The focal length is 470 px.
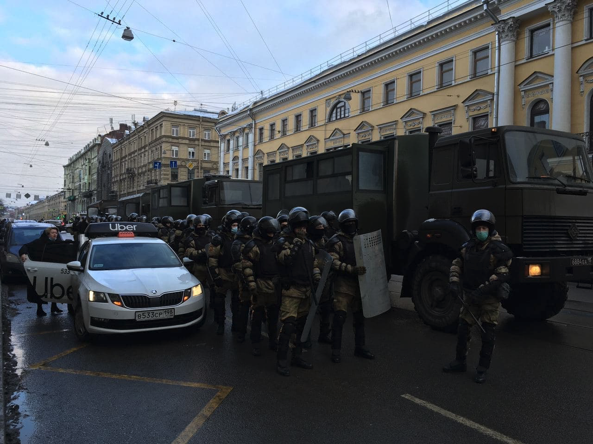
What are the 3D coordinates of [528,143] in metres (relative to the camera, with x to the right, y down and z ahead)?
(3.29, -1.11, 6.70)

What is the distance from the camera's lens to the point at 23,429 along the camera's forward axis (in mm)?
3785

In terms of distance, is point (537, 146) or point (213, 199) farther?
point (213, 199)

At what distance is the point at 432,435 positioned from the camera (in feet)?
11.8

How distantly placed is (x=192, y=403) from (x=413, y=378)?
226 cm

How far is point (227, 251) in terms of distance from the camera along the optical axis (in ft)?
23.7

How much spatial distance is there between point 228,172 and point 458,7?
91.4 feet

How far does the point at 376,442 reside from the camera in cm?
351

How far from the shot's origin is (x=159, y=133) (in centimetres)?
6019

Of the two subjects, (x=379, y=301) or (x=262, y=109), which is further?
(x=262, y=109)

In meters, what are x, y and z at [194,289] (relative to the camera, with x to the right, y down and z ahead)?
(-1.44, 0.96, 6.71)

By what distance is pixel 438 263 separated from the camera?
6.96 metres

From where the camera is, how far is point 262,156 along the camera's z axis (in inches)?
1570

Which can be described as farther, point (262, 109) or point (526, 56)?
point (262, 109)

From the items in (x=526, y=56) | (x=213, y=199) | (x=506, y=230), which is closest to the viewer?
(x=506, y=230)

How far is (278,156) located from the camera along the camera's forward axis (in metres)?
37.5

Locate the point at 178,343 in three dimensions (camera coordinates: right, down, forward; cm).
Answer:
(-159, 164, 638)

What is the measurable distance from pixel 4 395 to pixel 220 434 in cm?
227

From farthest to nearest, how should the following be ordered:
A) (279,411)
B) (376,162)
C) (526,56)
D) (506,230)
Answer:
1. (526,56)
2. (376,162)
3. (506,230)
4. (279,411)

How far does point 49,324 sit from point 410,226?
626cm

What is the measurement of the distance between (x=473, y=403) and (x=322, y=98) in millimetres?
29829

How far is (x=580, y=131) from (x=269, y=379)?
57.7ft

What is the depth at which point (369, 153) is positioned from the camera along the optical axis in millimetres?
8711
